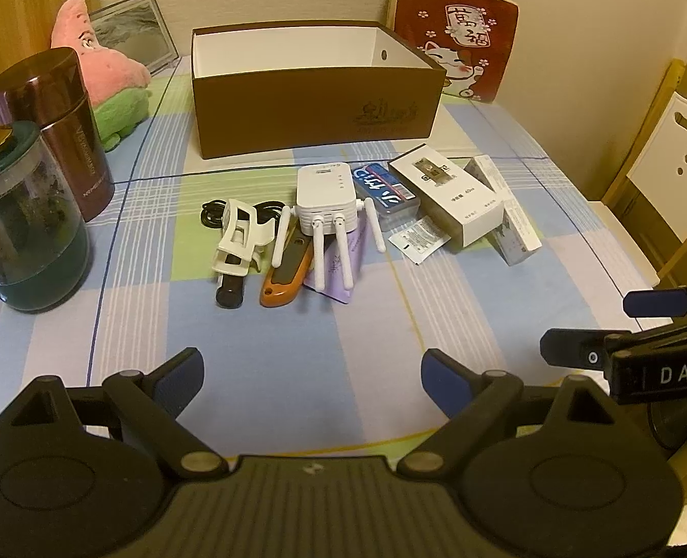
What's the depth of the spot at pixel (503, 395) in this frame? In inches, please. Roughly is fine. 3 inches.
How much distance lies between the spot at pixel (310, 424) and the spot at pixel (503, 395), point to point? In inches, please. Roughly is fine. 8 inches.
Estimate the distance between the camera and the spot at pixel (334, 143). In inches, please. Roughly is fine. 20 inches.
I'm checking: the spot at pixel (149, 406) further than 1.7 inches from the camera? Yes.
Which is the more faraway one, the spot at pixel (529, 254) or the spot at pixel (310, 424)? The spot at pixel (529, 254).
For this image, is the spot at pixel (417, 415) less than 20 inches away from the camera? Yes.
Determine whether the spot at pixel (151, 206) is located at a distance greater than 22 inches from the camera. No.
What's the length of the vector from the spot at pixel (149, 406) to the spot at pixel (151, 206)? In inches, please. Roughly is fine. 15 inches.
